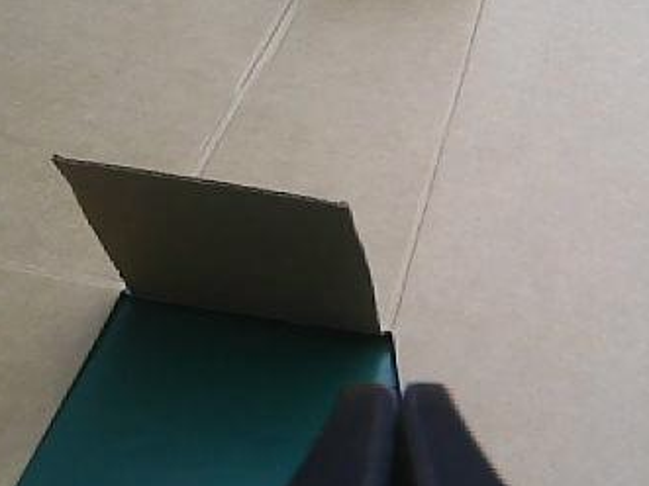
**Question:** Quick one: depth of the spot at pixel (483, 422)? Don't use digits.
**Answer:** thirty-two centimetres

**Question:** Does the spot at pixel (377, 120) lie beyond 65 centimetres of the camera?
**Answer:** no

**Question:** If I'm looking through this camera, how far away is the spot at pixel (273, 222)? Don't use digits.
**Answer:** twenty-nine centimetres

